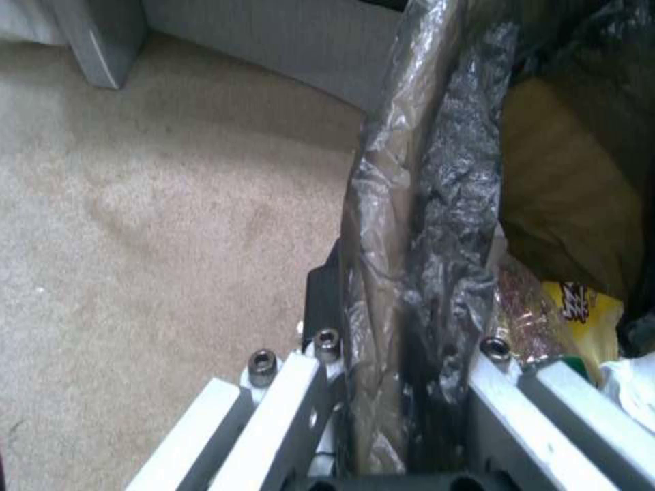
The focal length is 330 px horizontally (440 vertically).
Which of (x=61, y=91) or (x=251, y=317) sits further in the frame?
(x=61, y=91)

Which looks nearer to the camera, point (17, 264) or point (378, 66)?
point (17, 264)

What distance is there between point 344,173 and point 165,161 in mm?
297

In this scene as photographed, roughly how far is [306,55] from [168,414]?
48.9 cm

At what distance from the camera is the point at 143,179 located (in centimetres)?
52.1

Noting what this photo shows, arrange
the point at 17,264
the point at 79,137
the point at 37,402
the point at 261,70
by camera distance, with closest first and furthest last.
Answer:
the point at 37,402, the point at 17,264, the point at 79,137, the point at 261,70

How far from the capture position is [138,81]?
600mm

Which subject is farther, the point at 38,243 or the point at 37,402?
the point at 38,243

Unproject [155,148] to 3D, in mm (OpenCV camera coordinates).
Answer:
(-283, -126, 547)

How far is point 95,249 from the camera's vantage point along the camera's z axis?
1.526 feet

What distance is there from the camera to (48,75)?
0.58m

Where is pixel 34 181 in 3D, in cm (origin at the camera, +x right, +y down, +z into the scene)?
(-43.9, -7.7, 49.4)

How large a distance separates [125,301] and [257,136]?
289 mm

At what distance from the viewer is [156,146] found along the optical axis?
0.55 meters

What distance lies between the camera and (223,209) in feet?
1.70

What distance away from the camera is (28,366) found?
1.295 feet

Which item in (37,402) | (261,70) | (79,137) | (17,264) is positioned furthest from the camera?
(261,70)

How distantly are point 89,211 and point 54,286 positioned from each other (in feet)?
0.31

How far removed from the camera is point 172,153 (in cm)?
54.9

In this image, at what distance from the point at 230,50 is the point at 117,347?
1.490 ft

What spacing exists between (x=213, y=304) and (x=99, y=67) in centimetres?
38.4

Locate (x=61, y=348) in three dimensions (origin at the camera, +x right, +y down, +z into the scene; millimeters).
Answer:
(-328, 91, 408)

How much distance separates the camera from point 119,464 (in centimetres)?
36.6
